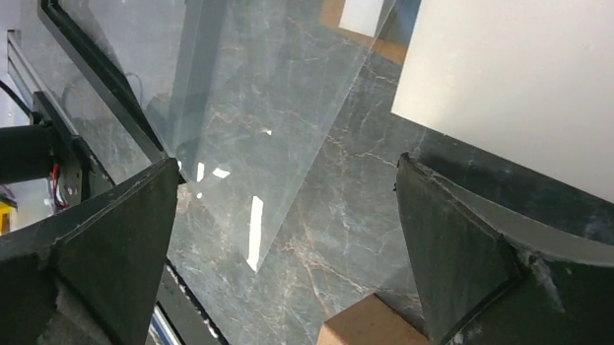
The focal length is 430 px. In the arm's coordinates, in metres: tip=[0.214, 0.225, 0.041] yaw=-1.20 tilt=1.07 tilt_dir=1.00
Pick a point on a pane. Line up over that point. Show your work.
Pane: pixel (200, 29)
Going straight down, the gripper lands at: (349, 154)
Offset right in the picture ≈ -0.112 m
Offset up in the picture ≈ 0.059 m
Picture right, in the arm's axes = (cos(yaw), sin(yaw)) = (cos(-1.20), sin(-1.20)) = (0.362, -0.932)
Picture up, in the arm's axes = (-sin(yaw), cos(yaw)) = (0.932, 0.362)
Move = offset right × picture right + offset up × picture up = -0.112 × (0.362, -0.932) + 0.059 × (0.932, 0.362) = (0.014, 0.126) m
Goal = tip + move = (0.214, 0.225) + (0.014, 0.126) = (0.228, 0.351) m
Distance to move = √(0.014² + 0.126²) = 0.127 m
Lined up before moving (within 0.02 m)? 0.127 ≥ 0.02, so no
